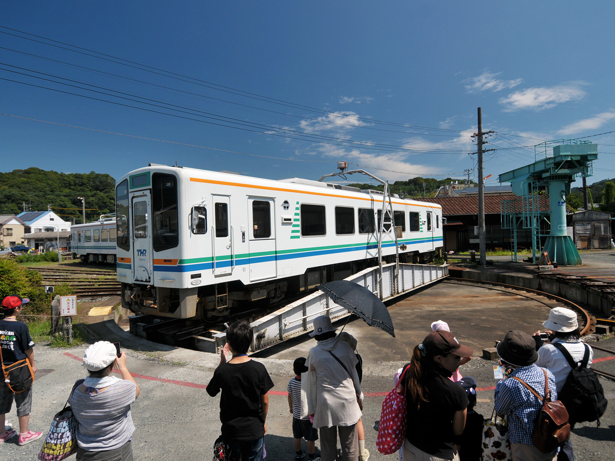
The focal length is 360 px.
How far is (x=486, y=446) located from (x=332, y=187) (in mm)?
9338

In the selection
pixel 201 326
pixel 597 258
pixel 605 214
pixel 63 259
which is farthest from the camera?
pixel 63 259

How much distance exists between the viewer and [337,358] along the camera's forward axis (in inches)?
118

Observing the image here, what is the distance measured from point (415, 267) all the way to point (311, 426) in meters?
10.8

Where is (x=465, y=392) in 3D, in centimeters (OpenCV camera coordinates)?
(103, 105, 231)

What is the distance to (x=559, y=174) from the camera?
18.7m

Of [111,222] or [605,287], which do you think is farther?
[111,222]

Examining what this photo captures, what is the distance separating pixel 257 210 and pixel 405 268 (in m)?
6.58

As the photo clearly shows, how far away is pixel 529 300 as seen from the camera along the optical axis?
13.0 metres

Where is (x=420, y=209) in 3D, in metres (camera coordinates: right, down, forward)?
(5.15, -0.95, 16.19)

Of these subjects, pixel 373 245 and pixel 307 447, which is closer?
pixel 307 447

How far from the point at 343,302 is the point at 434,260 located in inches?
710

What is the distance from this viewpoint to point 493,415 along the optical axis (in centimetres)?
291

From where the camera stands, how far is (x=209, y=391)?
2.78 metres

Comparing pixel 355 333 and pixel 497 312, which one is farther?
pixel 497 312

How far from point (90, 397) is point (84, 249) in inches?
1140

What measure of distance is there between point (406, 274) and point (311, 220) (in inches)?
187

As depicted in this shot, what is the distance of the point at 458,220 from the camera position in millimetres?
30249

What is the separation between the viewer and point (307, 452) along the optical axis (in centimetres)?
373

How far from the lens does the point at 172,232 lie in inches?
287

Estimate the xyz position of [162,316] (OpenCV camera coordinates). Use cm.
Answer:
(-305, 182, 768)

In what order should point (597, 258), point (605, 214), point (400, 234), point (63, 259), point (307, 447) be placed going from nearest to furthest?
point (307, 447) → point (400, 234) → point (597, 258) → point (605, 214) → point (63, 259)

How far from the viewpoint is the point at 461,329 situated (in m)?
9.29
